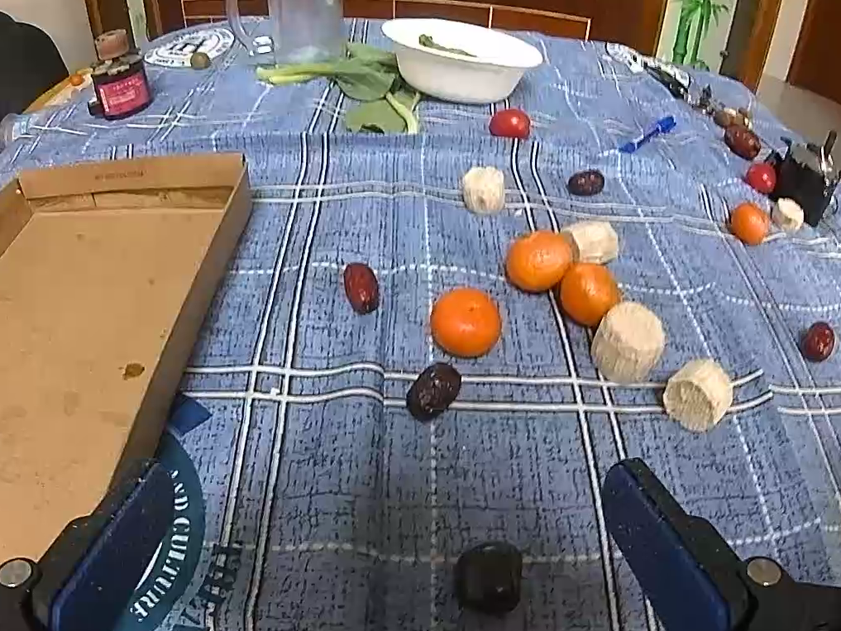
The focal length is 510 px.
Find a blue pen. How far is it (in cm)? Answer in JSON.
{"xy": [661, 126], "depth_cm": 42.5}
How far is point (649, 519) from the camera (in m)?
0.081
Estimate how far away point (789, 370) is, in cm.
23.1
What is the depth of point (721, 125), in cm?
45.3
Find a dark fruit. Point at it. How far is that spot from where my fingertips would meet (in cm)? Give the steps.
Where the fingertips would meet: at (388, 444), depth ≈ 13.1 cm
Dark fruit: at (435, 388), depth ≈ 21.1 cm
Ahead = object depth - fingertip depth = 21.1 - 13.1 = 8.0 cm
Right of the fingertips ≈ 1.9 cm
Down from the fingertips ≈ -0.3 cm
Distance = sqrt(ahead^2 + right^2 + down^2) = sqrt(8.0^2 + 1.9^2 + (-0.3)^2) = 8.2 cm
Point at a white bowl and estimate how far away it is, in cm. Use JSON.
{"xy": [485, 78], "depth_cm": 40.1}
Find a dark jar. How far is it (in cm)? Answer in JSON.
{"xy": [123, 93], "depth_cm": 42.7}
